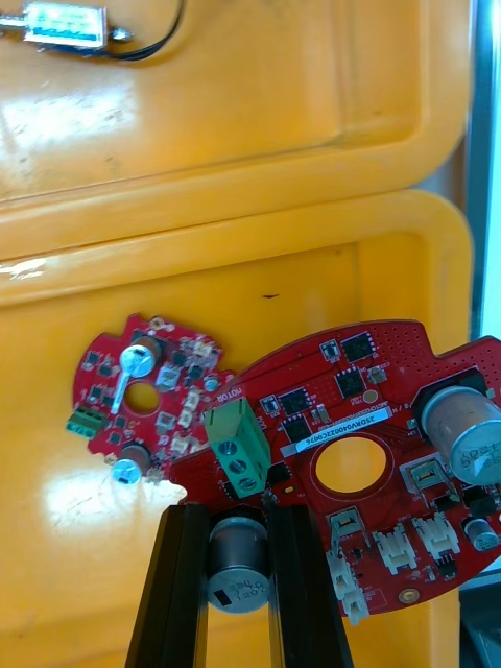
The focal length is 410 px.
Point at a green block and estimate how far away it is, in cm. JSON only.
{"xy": [88, 423], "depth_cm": 21.1}
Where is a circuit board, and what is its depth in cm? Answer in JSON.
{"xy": [185, 377], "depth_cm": 21.2}
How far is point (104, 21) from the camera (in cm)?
15.7
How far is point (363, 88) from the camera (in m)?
0.173
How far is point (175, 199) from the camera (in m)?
0.133
